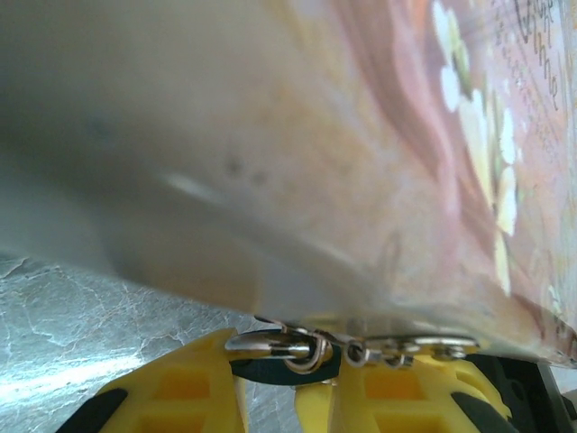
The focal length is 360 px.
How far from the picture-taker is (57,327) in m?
0.123

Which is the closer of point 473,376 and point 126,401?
point 126,401

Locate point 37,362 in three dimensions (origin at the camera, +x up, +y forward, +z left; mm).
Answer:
(-50, 121, 85)

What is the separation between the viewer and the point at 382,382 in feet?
0.228

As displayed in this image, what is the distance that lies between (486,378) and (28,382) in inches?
6.29

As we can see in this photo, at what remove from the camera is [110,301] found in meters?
0.135

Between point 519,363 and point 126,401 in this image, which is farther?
point 519,363

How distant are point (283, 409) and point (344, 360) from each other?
17.9cm

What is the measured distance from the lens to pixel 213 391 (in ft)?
0.212

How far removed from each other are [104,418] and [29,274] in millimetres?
82

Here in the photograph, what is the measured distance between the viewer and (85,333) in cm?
13.0

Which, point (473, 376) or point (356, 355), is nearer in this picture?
point (356, 355)

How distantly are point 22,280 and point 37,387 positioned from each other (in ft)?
0.129

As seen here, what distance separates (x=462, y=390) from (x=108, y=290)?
0.122 meters

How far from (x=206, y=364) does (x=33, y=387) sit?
91 mm

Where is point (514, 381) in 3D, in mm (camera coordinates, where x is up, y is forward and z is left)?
(-61, 131, -86)

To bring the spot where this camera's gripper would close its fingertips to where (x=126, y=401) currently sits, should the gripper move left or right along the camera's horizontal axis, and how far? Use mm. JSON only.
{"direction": "left", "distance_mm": 28}

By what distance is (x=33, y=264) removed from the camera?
0.378ft

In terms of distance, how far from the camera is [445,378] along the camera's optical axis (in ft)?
0.220

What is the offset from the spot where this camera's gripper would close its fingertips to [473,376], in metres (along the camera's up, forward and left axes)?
(-0.021, 0.028, -0.065)

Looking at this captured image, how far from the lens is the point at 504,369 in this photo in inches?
5.33

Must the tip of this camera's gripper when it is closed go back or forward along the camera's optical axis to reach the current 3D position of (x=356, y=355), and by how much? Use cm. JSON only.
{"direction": "back", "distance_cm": 2.1}

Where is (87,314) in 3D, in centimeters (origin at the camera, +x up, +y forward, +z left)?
(-3.6, 13.0, 7.3)

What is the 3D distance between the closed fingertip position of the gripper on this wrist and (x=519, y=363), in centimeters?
9.9

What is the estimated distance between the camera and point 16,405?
11.9cm
